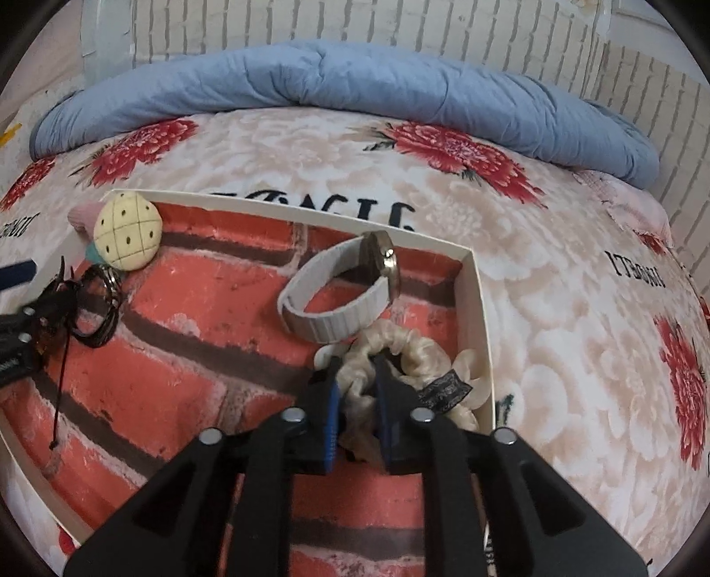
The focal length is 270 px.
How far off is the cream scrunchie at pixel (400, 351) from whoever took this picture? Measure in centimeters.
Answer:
11.8 cm
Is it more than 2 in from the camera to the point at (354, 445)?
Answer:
Yep
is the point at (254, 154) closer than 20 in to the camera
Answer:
Yep
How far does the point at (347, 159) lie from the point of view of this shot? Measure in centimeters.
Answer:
29.3 cm
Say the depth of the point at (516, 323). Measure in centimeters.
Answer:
17.5 cm
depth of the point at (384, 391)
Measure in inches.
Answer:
3.6 in
